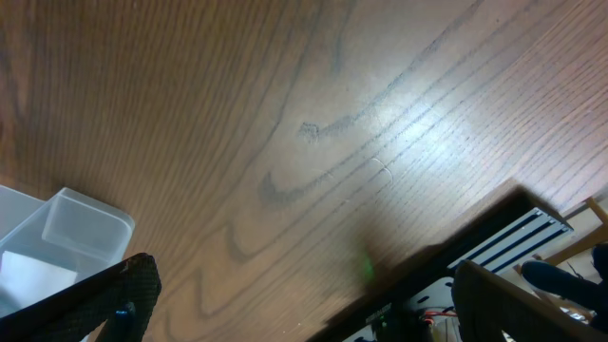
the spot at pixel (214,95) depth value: 21.9 cm
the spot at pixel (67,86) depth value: 21.4 cm
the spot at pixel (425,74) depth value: 21.1 cm
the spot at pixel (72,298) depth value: 6.4 cm
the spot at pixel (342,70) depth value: 20.9 cm
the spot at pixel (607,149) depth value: 25.1 cm
